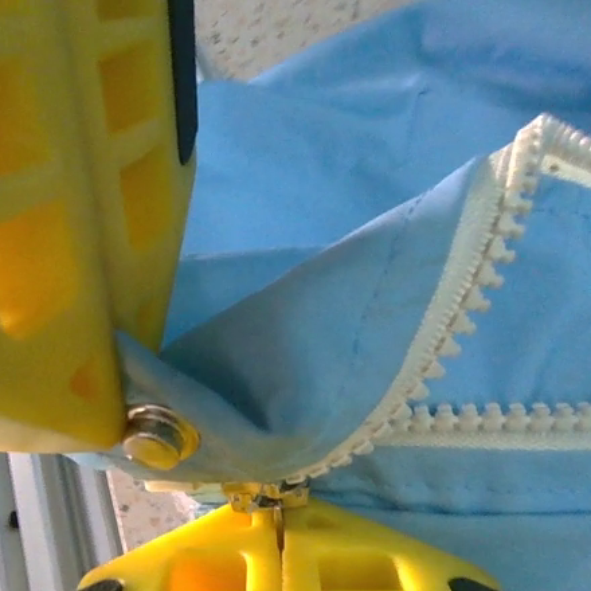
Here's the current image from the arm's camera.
Tell me the gap between the fingertips and the zipper teeth at x=544, y=137.
A. 7.9 cm
B. 25.0 cm
C. 11.6 cm
D. 17.1 cm
A
